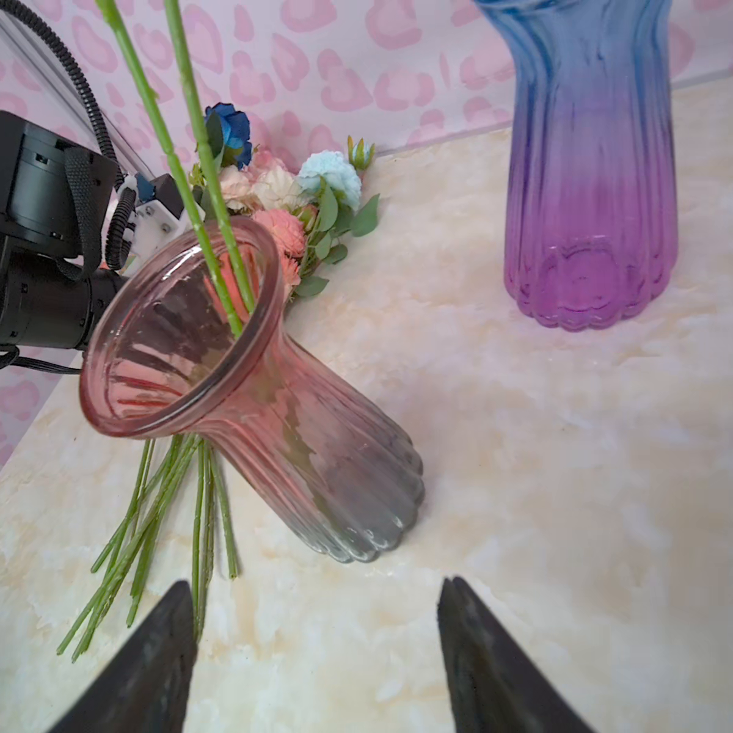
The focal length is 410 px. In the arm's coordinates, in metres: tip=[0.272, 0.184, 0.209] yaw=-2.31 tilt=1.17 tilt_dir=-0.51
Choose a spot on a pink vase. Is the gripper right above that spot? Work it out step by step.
Pink vase: at (327, 459)
Spot straight below the gripper: (475, 658)
Error right in the image ≈ -0.036 m
Error up in the image ≈ 0.077 m
Image right, in the arm's axes = (cos(yaw), sin(yaw)) = (cos(-2.31), sin(-2.31)) = (-0.674, -0.739)
Image up, in the arm's axes = (-sin(yaw), cos(yaw)) = (0.739, -0.674)
Move = error right · image right + error up · image up = -0.036 · (-0.674, -0.739) + 0.077 · (0.739, -0.674) = (0.081, -0.025) m
New position = tip + move = (0.272, 0.184) + (0.081, -0.025) = (0.353, 0.159) m
Length of the move = √(0.081² + (-0.025)²) = 0.085 m
Lined up (within 0.02 m)? 0.085 ≥ 0.02, so no
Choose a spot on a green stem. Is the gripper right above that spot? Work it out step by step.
Green stem: at (222, 291)
Spot straight below the gripper: (475, 658)
Error right in the image ≈ -0.045 m
Error up in the image ≈ 0.121 m
Image right, in the arm's axes = (cos(yaw), sin(yaw)) = (cos(-2.31), sin(-2.31)) = (-0.674, -0.739)
Image up, in the arm's axes = (-sin(yaw), cos(yaw)) = (0.739, -0.674)
Move = error right · image right + error up · image up = -0.045 · (-0.674, -0.739) + 0.121 · (0.739, -0.674) = (0.120, -0.048) m
New position = tip + move = (0.272, 0.184) + (0.120, -0.048) = (0.392, 0.136) m
Length of the move = √(0.120² + (-0.048)²) = 0.129 m
Lined up (within 0.02 m)? 0.129 ≥ 0.02, so no
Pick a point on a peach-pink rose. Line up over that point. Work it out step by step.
Peach-pink rose: at (295, 233)
Spot straight below the gripper: (475, 658)
Error right in the image ≈ -0.094 m
Error up in the image ≈ 0.366 m
Image right, in the arm's axes = (cos(yaw), sin(yaw)) = (cos(-2.31), sin(-2.31)) = (-0.674, -0.739)
Image up, in the arm's axes = (-sin(yaw), cos(yaw)) = (0.739, -0.674)
Move = error right · image right + error up · image up = -0.094 · (-0.674, -0.739) + 0.366 · (0.739, -0.674) = (0.334, -0.177) m
New position = tip + move = (0.272, 0.184) + (0.334, -0.177) = (0.606, 0.007) m
Length of the move = √(0.334² + (-0.177)²) = 0.378 m
Lined up before the move (within 0.02 m)? 0.378 ≥ 0.02, so no
